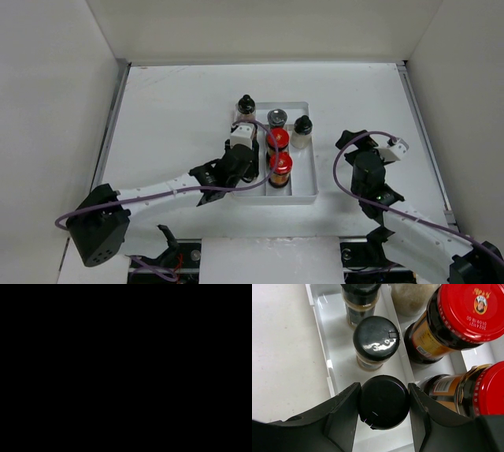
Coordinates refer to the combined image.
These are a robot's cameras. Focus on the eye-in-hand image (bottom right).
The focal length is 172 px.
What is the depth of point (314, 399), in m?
0.235
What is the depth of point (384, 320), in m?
0.152
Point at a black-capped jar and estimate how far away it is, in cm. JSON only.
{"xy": [383, 407], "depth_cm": 12.5}
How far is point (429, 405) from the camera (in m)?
0.093
